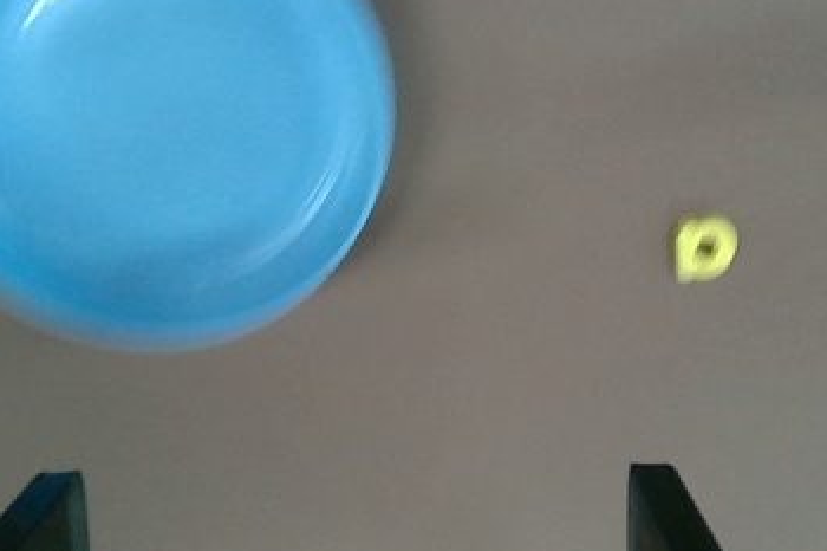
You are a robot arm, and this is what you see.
The lateral move that lines the hand up with the blue plate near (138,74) is 105 millimetres left.
The along-axis distance from the fingertips to the blue plate works out to 215 millimetres.
The TCP, moving up or down in the tool frame to center on the blue plate, needs to go 71 millimetres up.
